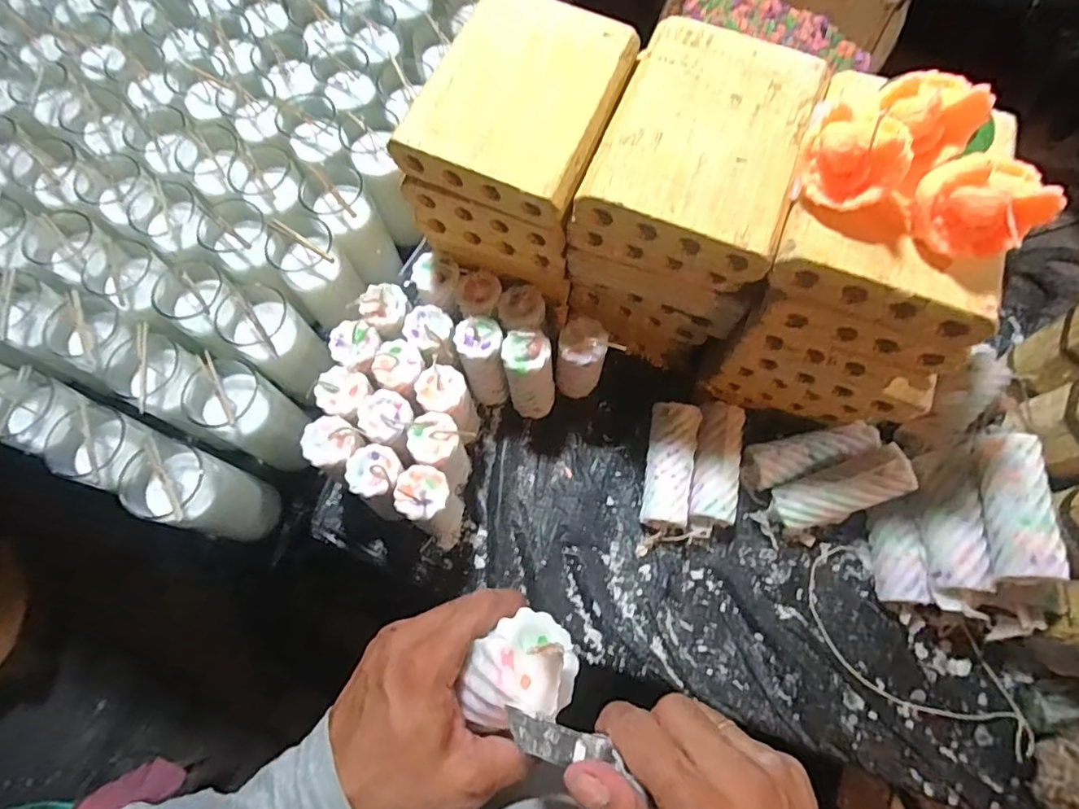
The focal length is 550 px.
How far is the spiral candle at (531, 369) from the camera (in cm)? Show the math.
Edge pixels: (524, 330), (532, 419)
Physical span ≈ 10.2 cm
Apparent span = sqrt((532 - 524)^2 + (419 - 330)^2) = 89 px
Depth = focal length * physical span / apparent span = 550 * 10.2 / 89 = 63.0 cm
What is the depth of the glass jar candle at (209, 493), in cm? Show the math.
Edge pixels: (137, 471), (275, 526)
Physical span ≈ 15.2 cm
Apparent span = sqrt((275 - 137)^2 + (526 - 471)^2) = 149 px
Depth = focal length * physical span / apparent span = 550 * 15.2 / 149 = 56.1 cm
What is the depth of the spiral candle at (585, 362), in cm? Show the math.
Edge pixels: (590, 317), (568, 397)
Physical span ≈ 9.6 cm
Apparent span = sqrt((590 - 568)^2 + (397 - 317)^2) = 83 px
Depth = focal length * physical span / apparent span = 550 * 9.6 / 83 = 63.6 cm
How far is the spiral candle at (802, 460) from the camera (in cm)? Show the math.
Edge pixels: (740, 473), (879, 433)
Physical span ≈ 16.6 cm
Apparent span = sqrt((879 - 740)^2 + (473 - 433)^2) = 145 px
Depth = focal length * physical span / apparent span = 550 * 16.6 / 145 = 63.0 cm
